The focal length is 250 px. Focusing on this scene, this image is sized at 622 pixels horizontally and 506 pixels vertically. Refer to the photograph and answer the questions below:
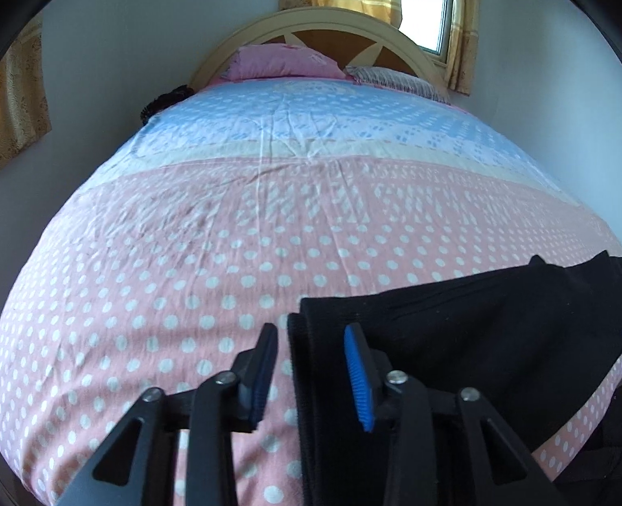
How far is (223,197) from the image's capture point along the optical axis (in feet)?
0.761

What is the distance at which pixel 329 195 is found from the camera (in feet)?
0.813

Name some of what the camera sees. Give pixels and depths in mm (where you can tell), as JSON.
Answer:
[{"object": "pink pillow", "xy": [284, 62], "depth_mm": 980}, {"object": "curved headboard", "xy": [316, 26]}, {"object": "striped pillow", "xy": [398, 81], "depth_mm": 1164}]

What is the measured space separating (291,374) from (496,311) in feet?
0.467

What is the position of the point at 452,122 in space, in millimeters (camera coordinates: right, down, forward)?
(490, -462, 686)

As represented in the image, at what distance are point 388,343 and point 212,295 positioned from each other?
11.0 centimetres

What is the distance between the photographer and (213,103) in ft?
1.950

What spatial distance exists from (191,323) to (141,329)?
0.035m

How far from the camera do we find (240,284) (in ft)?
0.519

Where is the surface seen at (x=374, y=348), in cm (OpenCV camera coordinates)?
(3.2, 4.8, 11.7)

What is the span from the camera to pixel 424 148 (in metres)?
0.388

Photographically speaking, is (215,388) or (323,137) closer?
(215,388)

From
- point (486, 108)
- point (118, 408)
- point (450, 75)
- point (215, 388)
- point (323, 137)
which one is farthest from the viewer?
point (486, 108)

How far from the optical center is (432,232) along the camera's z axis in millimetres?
220

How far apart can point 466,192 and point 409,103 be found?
2.476ft

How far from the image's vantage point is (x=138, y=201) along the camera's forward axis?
8.80 inches

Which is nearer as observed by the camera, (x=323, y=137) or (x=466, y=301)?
(x=466, y=301)

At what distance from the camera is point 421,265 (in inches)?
7.40
